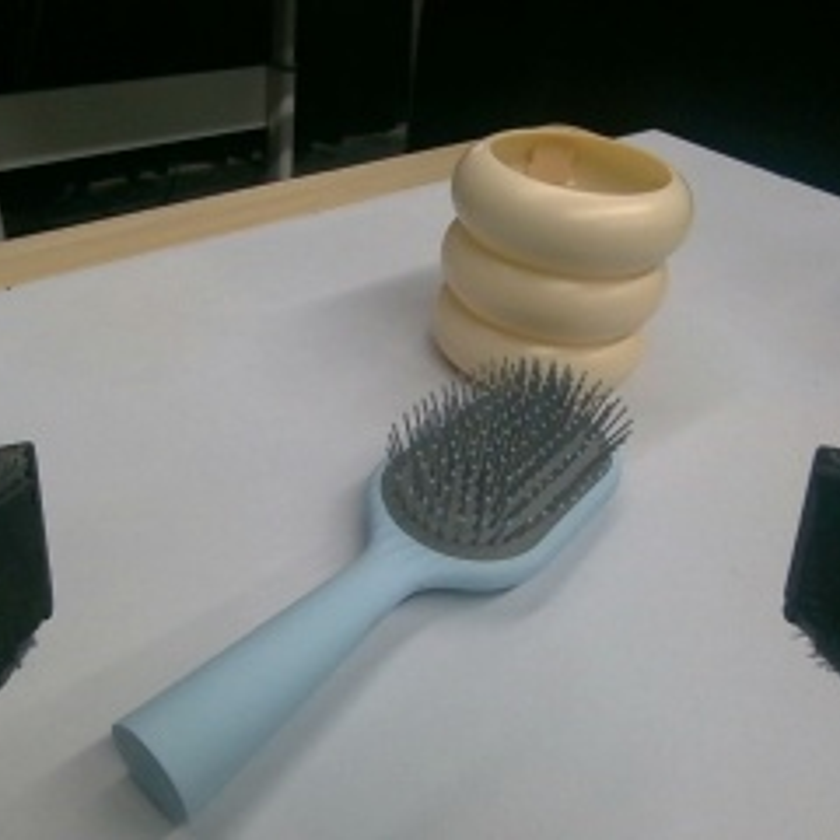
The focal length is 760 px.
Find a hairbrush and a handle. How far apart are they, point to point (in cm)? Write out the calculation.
Hairbrush: at (495, 474), depth ≈ 27.0 cm
Handle: at (197, 729), depth ≈ 18.9 cm
Difference in the image plane ≈ 10.7 cm
Depth difference = 27.0 - 18.9 = 8.1 cm
Total distance = √(difference in the image plane² + depth difference²) = √(10.7² + 8.1²) = 13.4 cm
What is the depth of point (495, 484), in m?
0.267
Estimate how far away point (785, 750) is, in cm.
22.9
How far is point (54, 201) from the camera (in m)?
2.011
